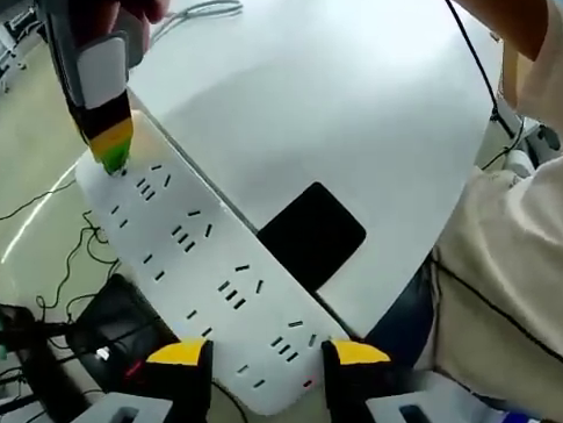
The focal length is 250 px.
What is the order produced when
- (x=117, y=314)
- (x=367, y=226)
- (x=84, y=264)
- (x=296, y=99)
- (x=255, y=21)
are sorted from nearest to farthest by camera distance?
(x=367, y=226) → (x=296, y=99) → (x=255, y=21) → (x=117, y=314) → (x=84, y=264)

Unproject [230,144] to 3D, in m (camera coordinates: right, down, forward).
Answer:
(-0.035, -0.047, 0.164)

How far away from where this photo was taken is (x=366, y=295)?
0.143 m

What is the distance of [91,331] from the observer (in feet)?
2.065

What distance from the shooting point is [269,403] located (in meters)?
0.106

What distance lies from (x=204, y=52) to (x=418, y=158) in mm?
219

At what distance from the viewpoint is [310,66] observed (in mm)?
200

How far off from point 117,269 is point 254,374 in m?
0.930

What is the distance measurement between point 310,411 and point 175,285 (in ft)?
3.141

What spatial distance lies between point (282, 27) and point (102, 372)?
1.135 meters

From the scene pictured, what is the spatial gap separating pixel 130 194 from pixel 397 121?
21.9 centimetres

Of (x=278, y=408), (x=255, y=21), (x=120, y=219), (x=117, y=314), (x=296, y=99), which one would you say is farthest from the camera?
(x=117, y=314)

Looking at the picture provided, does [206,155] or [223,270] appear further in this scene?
[206,155]

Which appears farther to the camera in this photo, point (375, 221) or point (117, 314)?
point (117, 314)

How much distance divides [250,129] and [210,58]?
9.9cm

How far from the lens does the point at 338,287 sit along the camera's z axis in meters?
0.143

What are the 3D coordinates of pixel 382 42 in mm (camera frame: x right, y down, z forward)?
(133, -219, 239)

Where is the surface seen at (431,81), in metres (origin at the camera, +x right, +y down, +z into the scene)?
(0.185, -0.161, 0.227)

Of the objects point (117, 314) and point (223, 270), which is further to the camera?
point (117, 314)

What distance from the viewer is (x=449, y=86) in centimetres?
23.4

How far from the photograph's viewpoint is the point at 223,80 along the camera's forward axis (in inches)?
7.20

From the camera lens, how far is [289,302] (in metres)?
0.123

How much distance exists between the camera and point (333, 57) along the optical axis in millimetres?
210
